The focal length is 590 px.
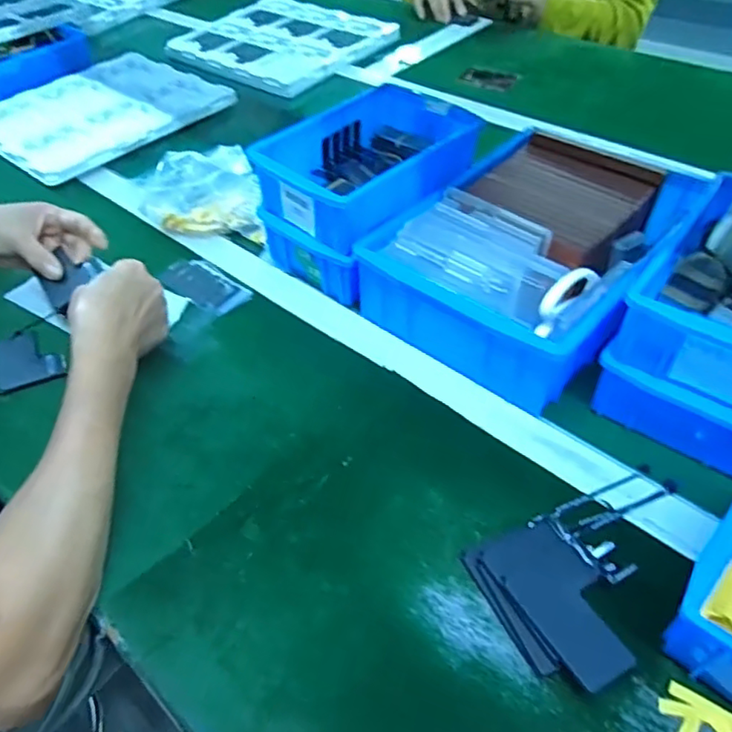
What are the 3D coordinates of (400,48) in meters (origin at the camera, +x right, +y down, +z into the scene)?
(0.054, -0.546, 1.058)

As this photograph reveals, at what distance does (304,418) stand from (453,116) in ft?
1.118

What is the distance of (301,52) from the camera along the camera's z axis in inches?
41.22

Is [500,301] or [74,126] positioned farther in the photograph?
[74,126]

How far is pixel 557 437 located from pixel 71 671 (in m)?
0.541

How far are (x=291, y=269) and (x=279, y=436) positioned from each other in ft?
0.723

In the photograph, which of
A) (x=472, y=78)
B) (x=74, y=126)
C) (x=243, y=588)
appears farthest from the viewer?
(x=472, y=78)

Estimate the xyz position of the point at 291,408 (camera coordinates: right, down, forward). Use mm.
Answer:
(-65, 38, 500)

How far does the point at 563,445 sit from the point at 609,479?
0.040 metres

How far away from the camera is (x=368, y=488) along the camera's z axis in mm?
442

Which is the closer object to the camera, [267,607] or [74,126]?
[267,607]

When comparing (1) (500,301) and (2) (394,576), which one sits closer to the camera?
(2) (394,576)

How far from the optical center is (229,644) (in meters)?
0.360

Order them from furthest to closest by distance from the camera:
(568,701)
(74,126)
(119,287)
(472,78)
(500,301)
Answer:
(472,78) > (74,126) > (500,301) > (119,287) > (568,701)

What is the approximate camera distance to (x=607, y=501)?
0.433m

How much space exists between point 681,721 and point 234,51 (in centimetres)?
112.5

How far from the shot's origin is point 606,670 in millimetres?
340

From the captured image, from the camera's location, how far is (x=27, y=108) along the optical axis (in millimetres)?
870

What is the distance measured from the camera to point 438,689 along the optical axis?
1.140ft

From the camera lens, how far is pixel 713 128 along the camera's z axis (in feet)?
3.636

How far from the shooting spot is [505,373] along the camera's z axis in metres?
0.485

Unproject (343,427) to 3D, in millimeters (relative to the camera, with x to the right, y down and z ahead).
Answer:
(-20, 52, 484)

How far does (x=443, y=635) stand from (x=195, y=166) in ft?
1.834
